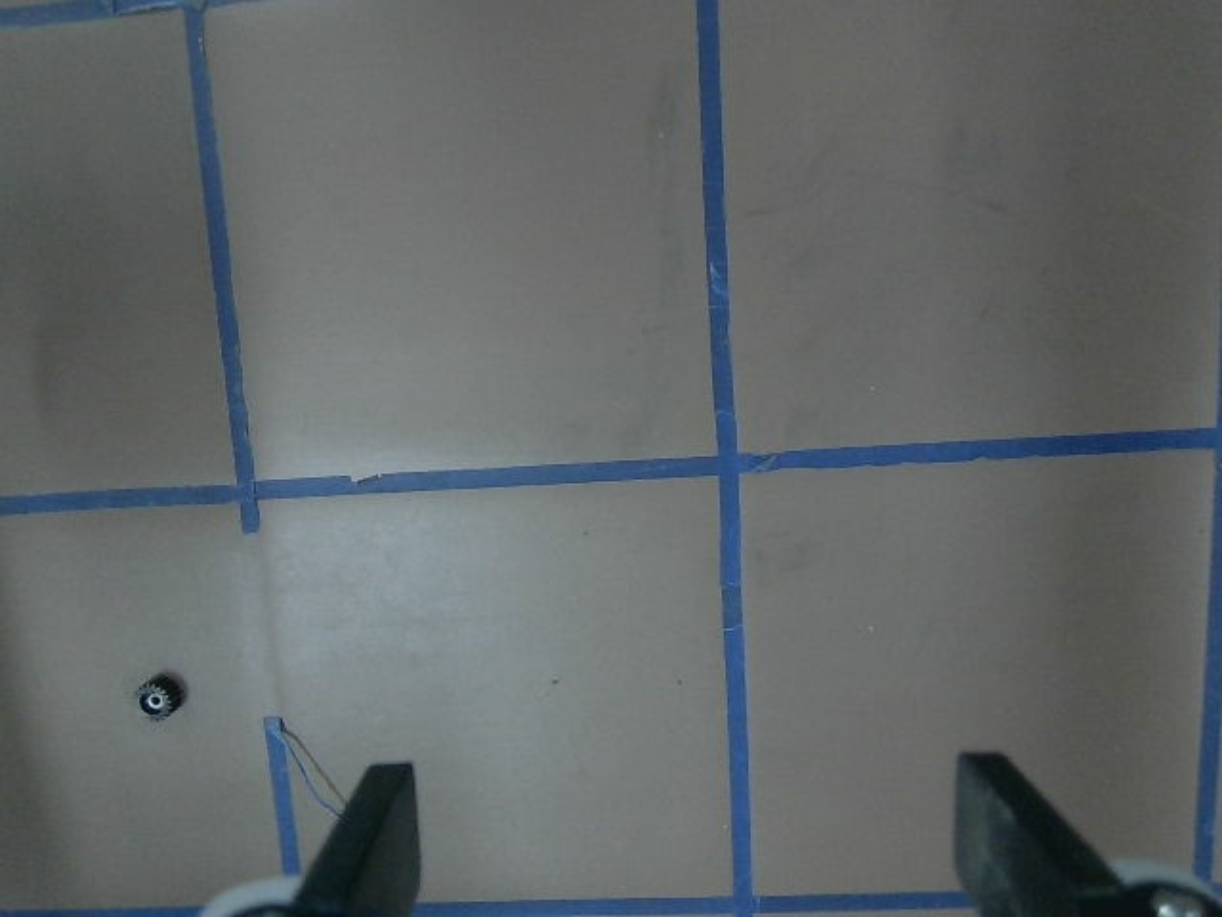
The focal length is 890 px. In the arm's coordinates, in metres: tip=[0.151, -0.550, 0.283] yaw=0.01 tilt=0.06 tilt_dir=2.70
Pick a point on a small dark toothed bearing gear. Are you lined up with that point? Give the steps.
Small dark toothed bearing gear: pixel (163, 692)
Where the gripper would land: (673, 524)
Error right in the picture ≈ -0.273 m
Error up in the picture ≈ -0.086 m
Picture right, in the arm's axes = (cos(yaw), sin(yaw)) = (cos(0.01), sin(0.01)) = (1.000, 0.010)
Picture up, in the arm's axes = (-sin(yaw), cos(yaw)) = (-0.010, 1.000)
Move = error right × picture right + error up × picture up = -0.273 × (1.000, 0.010) + (-0.086) × (-0.010, 1.000) = (-0.272, -0.089) m
New position = tip + move = (0.151, -0.550) + (-0.272, -0.089) = (-0.121, -0.639) m
Distance to move = √((-0.272)² + (-0.089)²) = 0.286 m
Lined up (within 0.02 m)? 0.286 ≥ 0.02, so no
